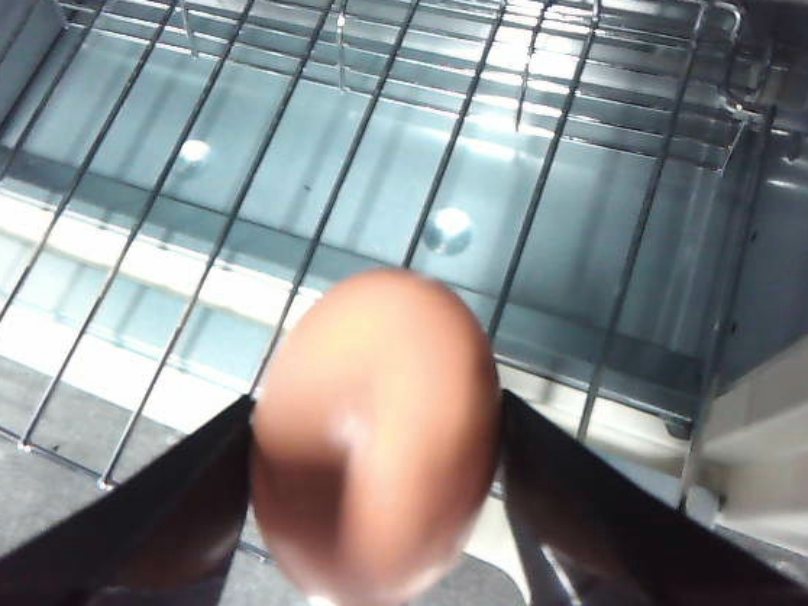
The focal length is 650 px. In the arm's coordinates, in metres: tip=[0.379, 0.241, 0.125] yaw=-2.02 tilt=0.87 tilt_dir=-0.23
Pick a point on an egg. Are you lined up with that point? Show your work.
Egg: at (372, 460)
Going straight down, the gripper lands at: (378, 413)
Offset right in the image ≈ 0.007 m
Offset up in the image ≈ -0.014 m
Image right, in the arm's axes = (cos(yaw), sin(yaw)) = (cos(-2.02), sin(-2.02)) = (-0.434, -0.901)
Image up, in the arm's axes = (-sin(yaw), cos(yaw)) = (0.901, -0.434)
Move = offset right * image right + offset up * image up = 0.007 * (-0.434, -0.901) + (-0.014) * (0.901, -0.434) = (-0.016, 0.000) m
New position = tip + move = (0.379, 0.241) + (-0.016, 0.000) = (0.363, 0.241) m
Length of the move = sqrt((-0.016)^2 + 0.000^2) = 0.016 m
Lined up (within 0.02 m)? 0.016 < 0.02, so yes
